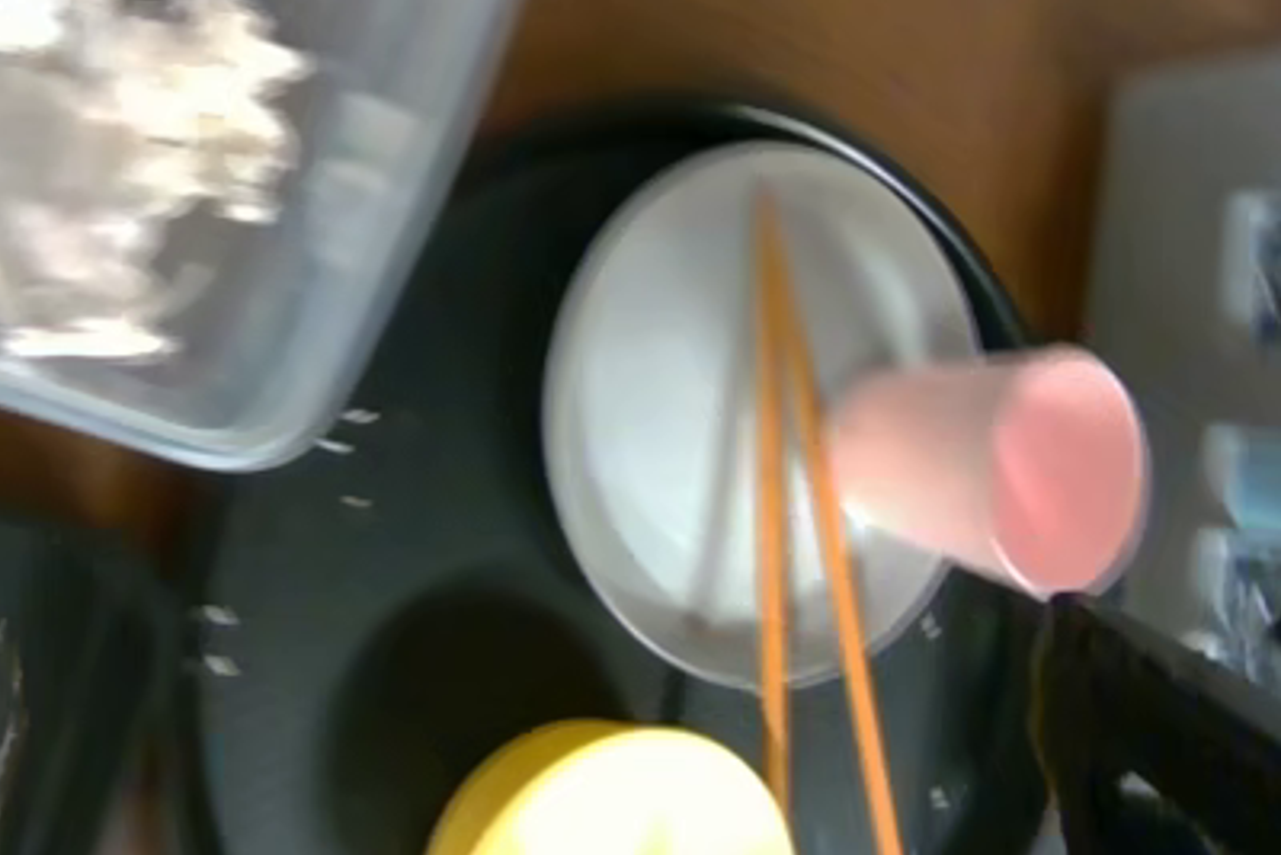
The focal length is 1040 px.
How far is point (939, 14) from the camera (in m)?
0.441
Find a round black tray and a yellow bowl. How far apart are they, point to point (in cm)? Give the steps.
Round black tray: at (408, 635), depth: about 32.0 cm
Yellow bowl: at (600, 792), depth: about 29.9 cm
Gap across the image: about 7.0 cm
Depth gap = 32.0 - 29.9 = 2.1 cm
Straight-line distance = sqrt(gap across the image^2 + depth gap^2) = sqrt(7.0^2 + 2.1^2) = 7.3 cm
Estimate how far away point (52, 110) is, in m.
0.253
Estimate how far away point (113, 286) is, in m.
0.234
